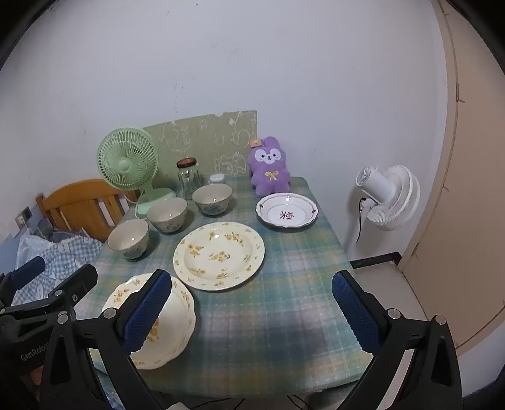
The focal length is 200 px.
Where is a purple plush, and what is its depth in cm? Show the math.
Location: (267, 158)
Edge pixels: (250, 169), (285, 163)
Size in pixels = √((285 − 250)² + (169 − 163)²) = 36 px
Physical size ≈ 12.4 cm
Distance = focal length × physical size / size in pixels = 200 × 12.4 / 36 = 68.9 cm
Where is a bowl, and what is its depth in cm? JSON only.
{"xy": [170, 208], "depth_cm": 55.5}
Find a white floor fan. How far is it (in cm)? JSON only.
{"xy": [393, 191], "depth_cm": 60.6}
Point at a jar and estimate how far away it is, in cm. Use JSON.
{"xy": [190, 180], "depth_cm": 62.8}
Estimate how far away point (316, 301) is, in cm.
33.2
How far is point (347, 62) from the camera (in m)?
0.504
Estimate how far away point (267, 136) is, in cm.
69.6
